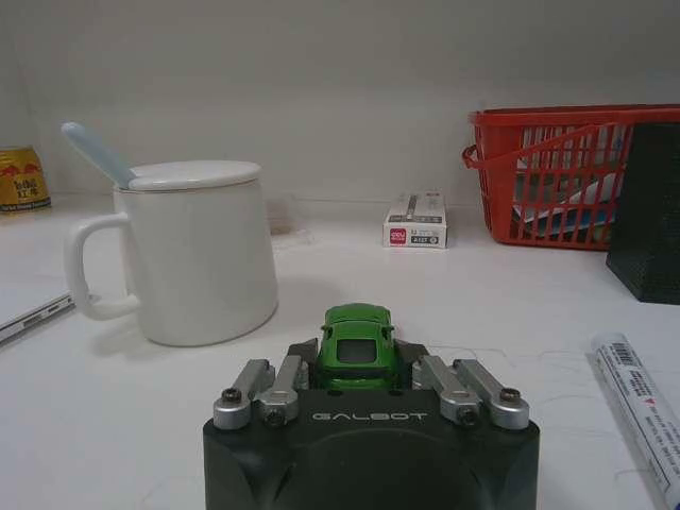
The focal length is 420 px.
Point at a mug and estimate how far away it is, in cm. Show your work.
Position in the image: (182, 250)
Opposite edges: (65, 266), (271, 245)
Size in the image = √((271 − 65)² + (266 − 245)²) = 207 px
Actual size ≈ 11.1 cm
Distance from the camera = focal length × actual size ÷ size in the image = 420 × 11.1 ÷ 207 = 22.5 cm
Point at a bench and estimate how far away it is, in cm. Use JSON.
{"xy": [129, 426], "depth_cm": 18.3}
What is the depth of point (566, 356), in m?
0.218
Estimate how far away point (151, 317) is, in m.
0.236
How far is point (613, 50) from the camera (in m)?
0.437
